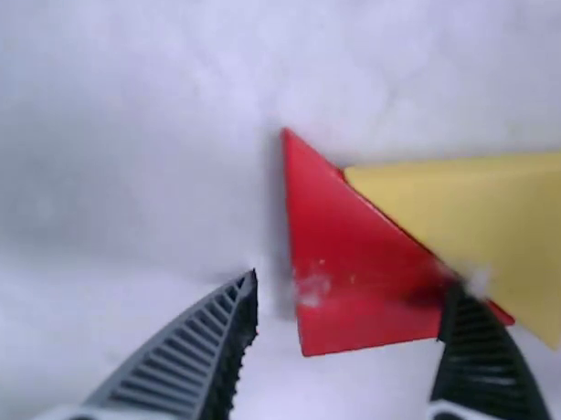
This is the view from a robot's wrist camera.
hey which is further back, pixel x=236, y=237 or pixel x=53, y=72
=> Pixel x=236, y=237.
is the yellow triangle at x=482, y=222 closer than 210mm to the camera
=> Yes.
How far does the red triangle at x=354, y=245 lie from the point of view of this shot?
=> 107mm from the camera.
